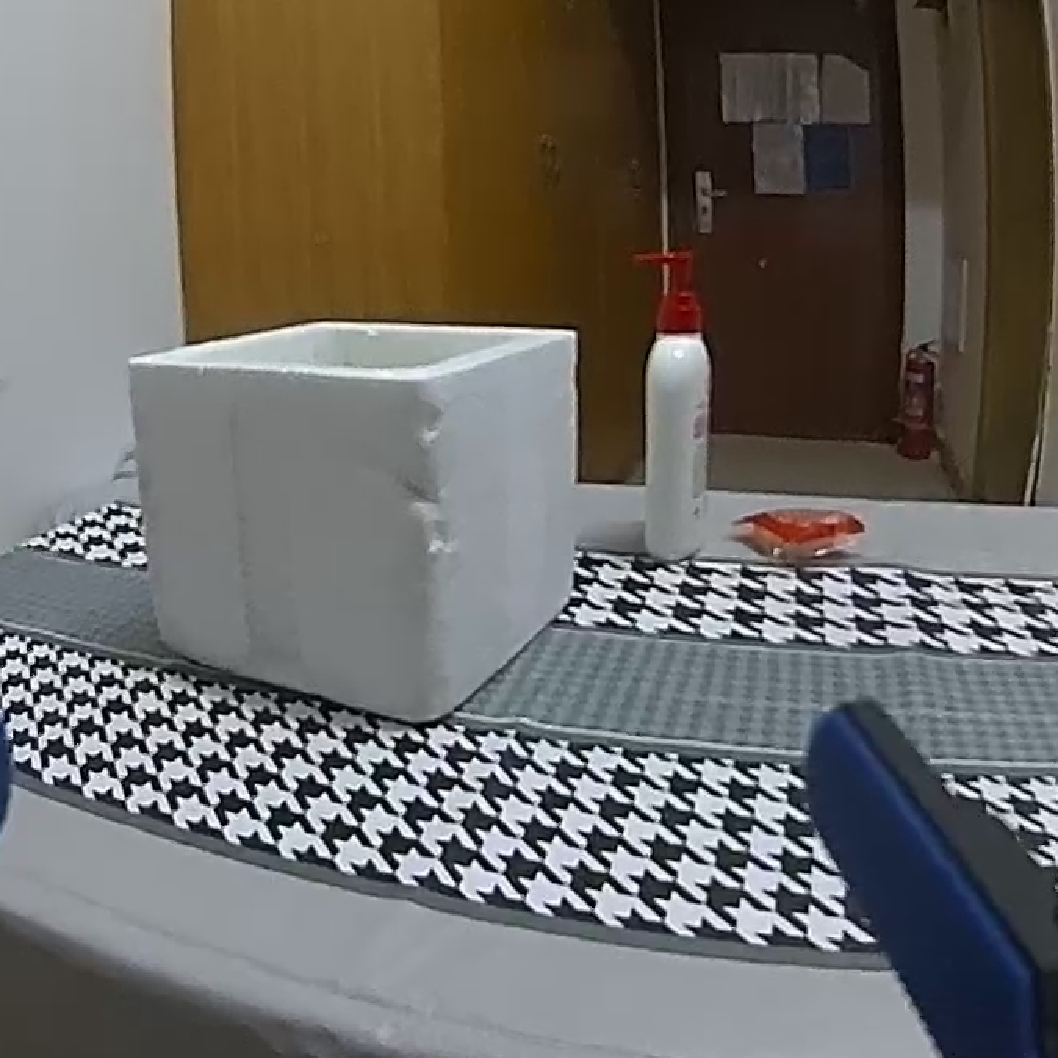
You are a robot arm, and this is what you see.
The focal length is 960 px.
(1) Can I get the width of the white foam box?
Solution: roughly 0.230 m
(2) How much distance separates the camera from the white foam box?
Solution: roughly 0.414 m
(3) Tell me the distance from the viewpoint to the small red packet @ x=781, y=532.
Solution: roughly 0.597 m
